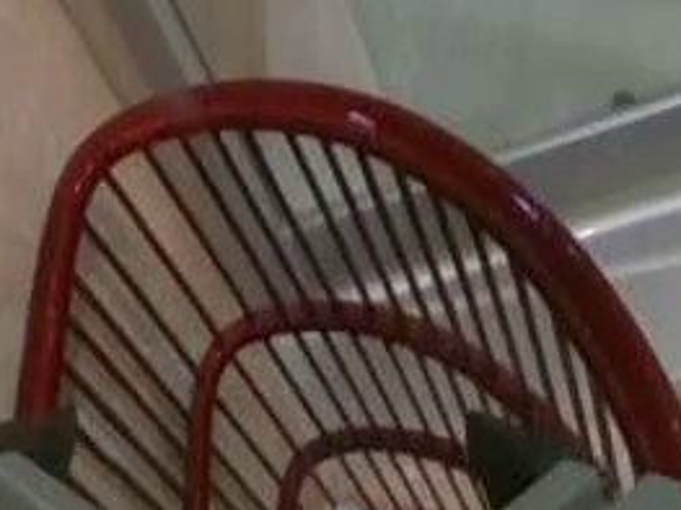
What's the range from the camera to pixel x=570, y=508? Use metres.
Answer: Approximately 0.155 m.
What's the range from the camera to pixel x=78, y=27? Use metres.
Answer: Approximately 0.420 m.
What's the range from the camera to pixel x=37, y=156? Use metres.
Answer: Approximately 0.379 m.
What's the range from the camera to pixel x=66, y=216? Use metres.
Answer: Approximately 0.369 m.
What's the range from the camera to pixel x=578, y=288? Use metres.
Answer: Approximately 0.289 m.
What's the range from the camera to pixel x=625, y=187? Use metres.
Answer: Approximately 0.578 m.
